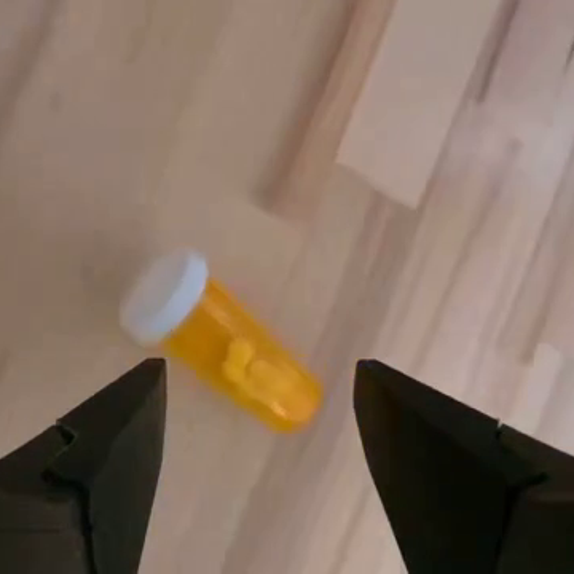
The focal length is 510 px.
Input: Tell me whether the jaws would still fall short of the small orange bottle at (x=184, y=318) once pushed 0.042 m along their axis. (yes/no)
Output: No.
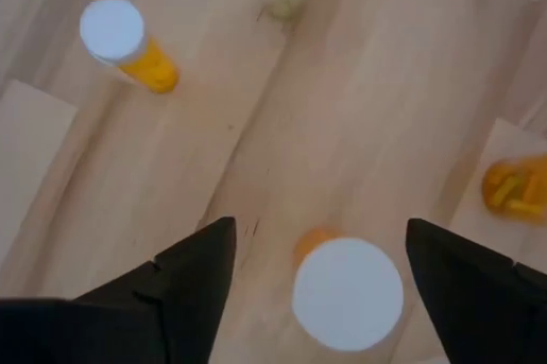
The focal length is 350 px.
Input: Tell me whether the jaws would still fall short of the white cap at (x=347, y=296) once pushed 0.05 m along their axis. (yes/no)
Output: No.
